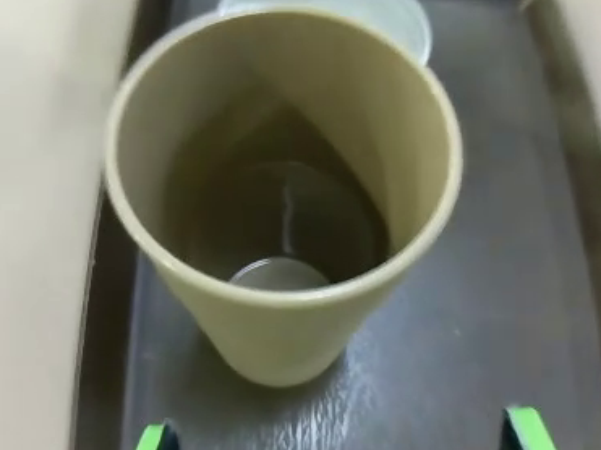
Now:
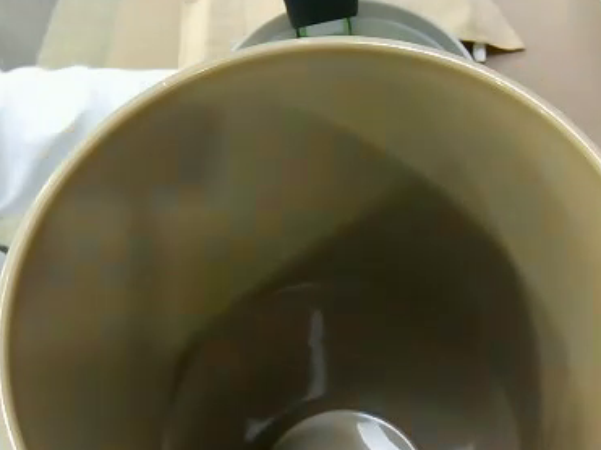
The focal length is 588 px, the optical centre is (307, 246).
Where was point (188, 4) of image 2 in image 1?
out of view
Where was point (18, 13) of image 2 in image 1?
out of view
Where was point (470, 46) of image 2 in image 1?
out of view
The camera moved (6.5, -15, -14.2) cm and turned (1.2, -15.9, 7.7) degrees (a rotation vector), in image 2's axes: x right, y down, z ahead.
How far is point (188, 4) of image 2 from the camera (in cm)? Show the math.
Match in image 1: out of view, so can't triangulate
Estimated depth ~ 70.2 cm
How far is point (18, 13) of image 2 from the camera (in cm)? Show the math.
Match in image 1: out of view, so can't triangulate
Estimated depth ~ 215.1 cm
